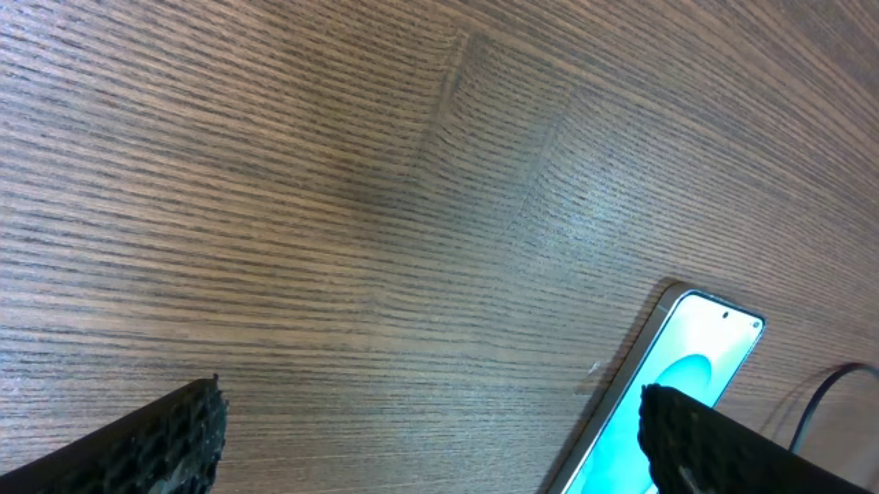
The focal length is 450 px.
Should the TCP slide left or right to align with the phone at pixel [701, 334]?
right
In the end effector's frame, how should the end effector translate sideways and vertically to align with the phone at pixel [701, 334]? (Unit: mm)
113 millimetres right and 44 millimetres down
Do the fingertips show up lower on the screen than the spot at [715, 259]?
yes
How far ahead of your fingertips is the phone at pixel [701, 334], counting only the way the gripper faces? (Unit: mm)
approximately 84 millimetres
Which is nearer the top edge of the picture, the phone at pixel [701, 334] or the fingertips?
the phone at pixel [701, 334]
